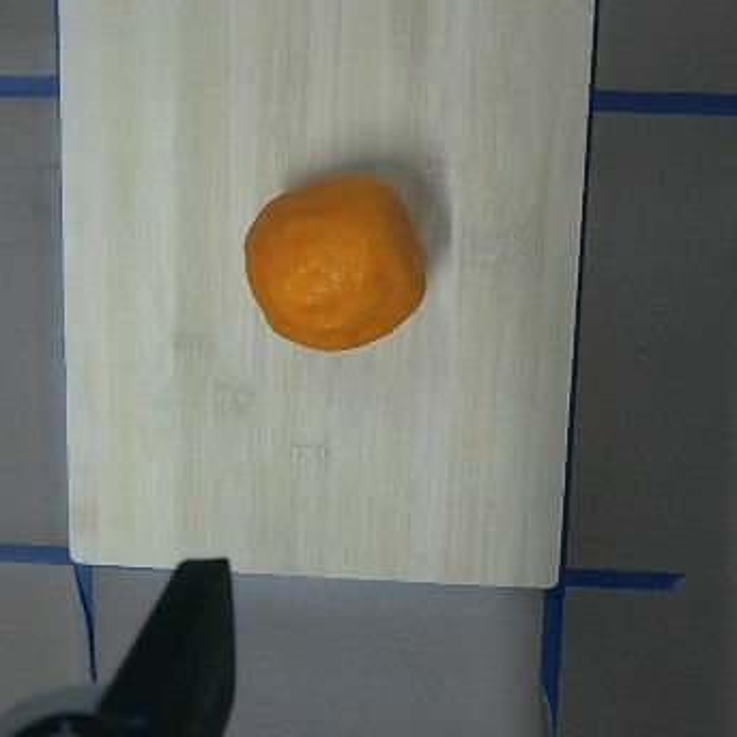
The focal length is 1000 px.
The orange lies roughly 252 millimeters from the fingertips.
